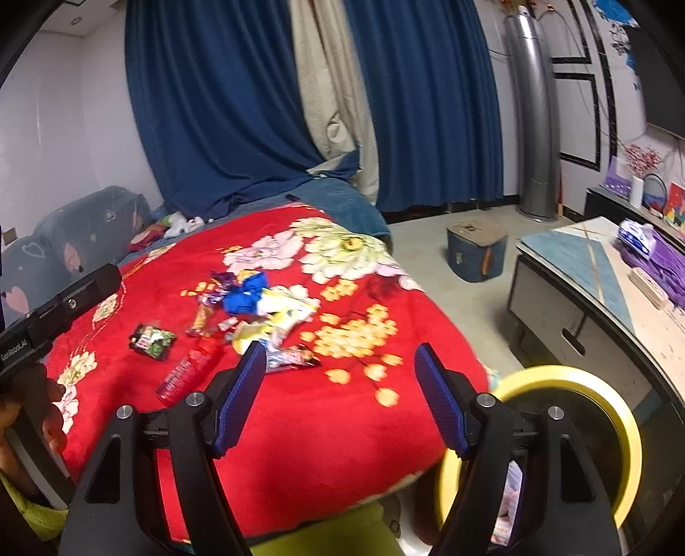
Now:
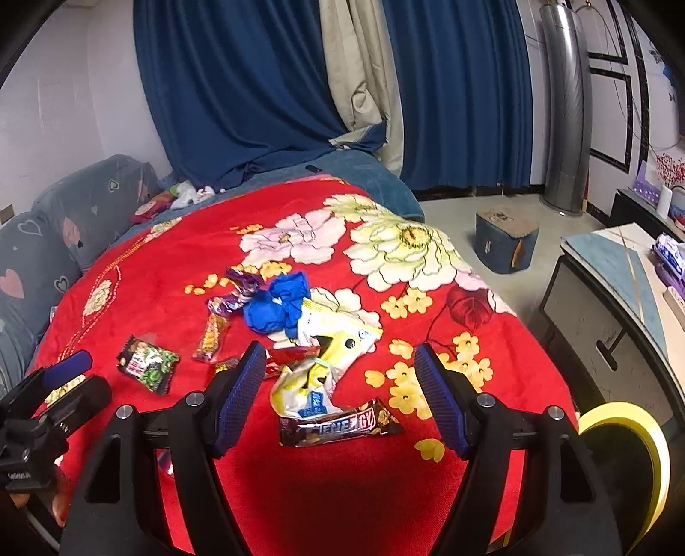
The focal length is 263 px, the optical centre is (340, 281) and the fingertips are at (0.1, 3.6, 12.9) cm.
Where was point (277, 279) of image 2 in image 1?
[247, 279]
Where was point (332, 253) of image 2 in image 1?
[291, 261]
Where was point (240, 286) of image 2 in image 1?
[220, 283]
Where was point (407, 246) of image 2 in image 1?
[346, 251]
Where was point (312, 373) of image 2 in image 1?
[262, 329]
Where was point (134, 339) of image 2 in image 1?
[142, 325]
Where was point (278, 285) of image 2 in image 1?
[248, 282]
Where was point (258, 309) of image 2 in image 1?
[232, 298]
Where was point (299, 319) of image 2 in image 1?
[258, 301]
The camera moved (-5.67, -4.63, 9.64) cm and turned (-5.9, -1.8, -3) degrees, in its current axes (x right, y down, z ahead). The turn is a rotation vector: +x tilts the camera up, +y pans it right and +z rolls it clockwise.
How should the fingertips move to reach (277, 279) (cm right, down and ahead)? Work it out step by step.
Match in image 1: (247, 279)
Lens distortion: small
Corrected for the turn = (247, 279) rotated by (5.9, 1.8, 3) degrees = (257, 247)
Shift in y = 247 − 279 = -32 px
Pixels from centre = 247 − 281 = -34 px
Depth = (focal length × move down − pixels from centre × move ahead) ÷ shift = (263 × (-4.63) − (-34) × 9.64) ÷ (-32) = (-1217.69 − (-327.76)) ÷ (-32) = -889.93 ÷ (-32) = 27.8 cm
Right of the camera ≈ -6.8 cm
Down from the camera ≈ -0.1 cm
Offset = (right, down, depth) − fingertips = (-6.8, -0.1, 27.8) − (0.1, 3.6, 12.9) = (-6.9, -3.7, 14.9) cm
Is that point where the fingertips would close? no
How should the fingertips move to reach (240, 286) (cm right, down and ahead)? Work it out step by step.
Match in image 1: (220, 283)
Lens distortion: small
Corrected for the turn = (220, 283) rotated by (5.9, 1.8, 3) degrees = (230, 250)
Shift in y = 250 − 286 = -36 px
Pixels from centre = 250 − 281 = -31 px
Depth = (focal length × move down − pixels from centre × move ahead) ÷ shift = (263 × (-4.63) − (-31) × 9.64) ÷ (-36) = (-1217.69 − (-298.84)) ÷ (-36) = -918.85 ÷ (-36) = 25.5 cm
Right of the camera ≈ -10.3 cm
Down from the camera ≈ 0.5 cm
Offset = (right, down, depth) − fingertips = (-10.3, 0.5, 25.5) − (0.1, 3.6, 12.9) = (-10.4, -3.1, 12.6) cm
Is that point where the fingertips would close? no
